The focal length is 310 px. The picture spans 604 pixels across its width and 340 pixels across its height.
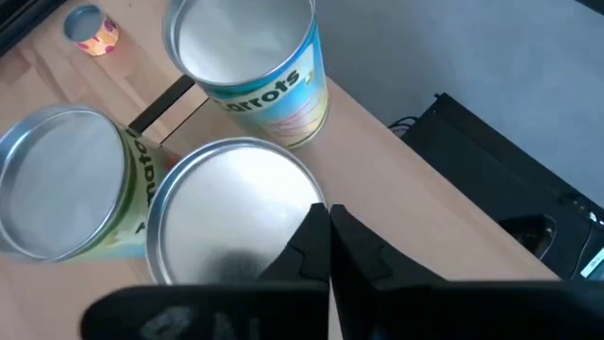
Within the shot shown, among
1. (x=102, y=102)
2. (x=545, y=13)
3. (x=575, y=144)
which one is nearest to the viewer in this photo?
(x=102, y=102)

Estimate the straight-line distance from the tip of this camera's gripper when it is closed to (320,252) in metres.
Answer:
0.040

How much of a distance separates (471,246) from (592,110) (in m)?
1.364

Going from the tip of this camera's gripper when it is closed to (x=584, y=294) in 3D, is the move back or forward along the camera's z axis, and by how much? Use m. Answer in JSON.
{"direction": "back", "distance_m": 0.075}

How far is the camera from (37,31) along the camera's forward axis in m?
0.492

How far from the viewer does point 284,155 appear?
120 mm

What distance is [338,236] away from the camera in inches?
3.37

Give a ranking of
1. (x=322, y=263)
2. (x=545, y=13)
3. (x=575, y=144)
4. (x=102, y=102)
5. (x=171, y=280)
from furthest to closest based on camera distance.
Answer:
(x=545, y=13), (x=575, y=144), (x=102, y=102), (x=171, y=280), (x=322, y=263)

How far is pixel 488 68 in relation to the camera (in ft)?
3.969

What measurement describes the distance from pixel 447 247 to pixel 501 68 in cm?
131.7

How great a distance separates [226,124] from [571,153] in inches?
52.99

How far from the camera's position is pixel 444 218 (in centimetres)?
18.5

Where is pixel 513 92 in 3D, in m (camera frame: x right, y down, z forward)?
(0.825, -0.293, 1.172)

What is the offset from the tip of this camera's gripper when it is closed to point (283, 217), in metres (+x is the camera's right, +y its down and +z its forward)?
(-0.017, 0.000, 0.008)

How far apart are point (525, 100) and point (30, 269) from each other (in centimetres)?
148.2

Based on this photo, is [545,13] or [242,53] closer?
[242,53]

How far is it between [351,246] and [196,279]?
0.231ft

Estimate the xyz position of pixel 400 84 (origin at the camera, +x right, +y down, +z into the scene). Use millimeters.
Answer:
(411, -343, 1254)

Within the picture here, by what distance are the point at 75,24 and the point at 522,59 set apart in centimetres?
143.8

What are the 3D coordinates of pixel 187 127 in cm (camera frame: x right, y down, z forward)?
(-8.5, -3.0, 23.0)

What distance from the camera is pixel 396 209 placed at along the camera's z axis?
7.55 inches

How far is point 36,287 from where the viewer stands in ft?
1.275

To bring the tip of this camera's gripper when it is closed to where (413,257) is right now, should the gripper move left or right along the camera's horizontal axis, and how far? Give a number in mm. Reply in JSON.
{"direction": "right", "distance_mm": 58}

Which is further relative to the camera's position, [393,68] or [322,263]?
[393,68]

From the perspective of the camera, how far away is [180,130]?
23.0 cm

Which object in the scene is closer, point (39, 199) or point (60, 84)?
point (39, 199)

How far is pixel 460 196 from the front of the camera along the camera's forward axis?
0.611 ft
